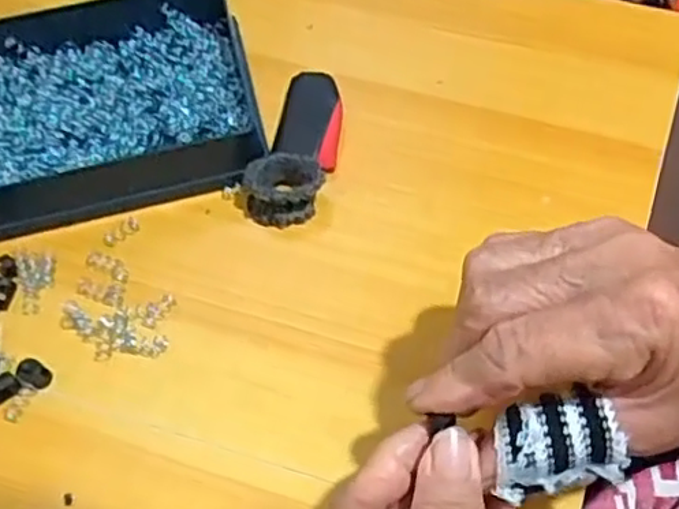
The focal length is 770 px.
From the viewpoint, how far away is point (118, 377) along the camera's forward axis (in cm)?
33.4

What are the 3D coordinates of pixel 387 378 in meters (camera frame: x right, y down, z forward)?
(0.020, 0.053, 0.319)

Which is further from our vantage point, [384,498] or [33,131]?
[33,131]

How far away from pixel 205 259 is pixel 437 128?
0.429 ft

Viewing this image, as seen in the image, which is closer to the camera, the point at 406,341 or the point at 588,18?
the point at 406,341

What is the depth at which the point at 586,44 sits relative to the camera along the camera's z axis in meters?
0.403

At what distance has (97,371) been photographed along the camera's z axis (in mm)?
336

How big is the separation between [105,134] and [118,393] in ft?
0.442

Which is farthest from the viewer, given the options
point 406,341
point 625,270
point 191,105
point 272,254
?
point 191,105

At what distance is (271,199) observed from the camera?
13.83 inches

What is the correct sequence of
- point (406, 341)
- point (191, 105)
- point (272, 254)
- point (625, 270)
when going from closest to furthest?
point (625, 270) < point (406, 341) < point (272, 254) < point (191, 105)

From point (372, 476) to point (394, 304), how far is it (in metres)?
0.108

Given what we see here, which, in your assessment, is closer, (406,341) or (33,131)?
(406,341)

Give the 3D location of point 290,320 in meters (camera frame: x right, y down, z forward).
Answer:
(-0.021, 0.029, 0.339)

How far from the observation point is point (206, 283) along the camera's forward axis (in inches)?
13.91

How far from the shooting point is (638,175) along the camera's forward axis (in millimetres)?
359

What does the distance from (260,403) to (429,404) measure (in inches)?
3.92

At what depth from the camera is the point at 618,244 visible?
22.9 cm

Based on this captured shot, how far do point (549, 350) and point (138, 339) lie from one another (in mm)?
192

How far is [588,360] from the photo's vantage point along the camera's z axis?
0.216m

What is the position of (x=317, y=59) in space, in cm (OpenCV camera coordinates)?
(-1.0, -10.0, 41.5)

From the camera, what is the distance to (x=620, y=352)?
213 mm

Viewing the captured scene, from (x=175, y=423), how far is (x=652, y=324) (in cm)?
19.8
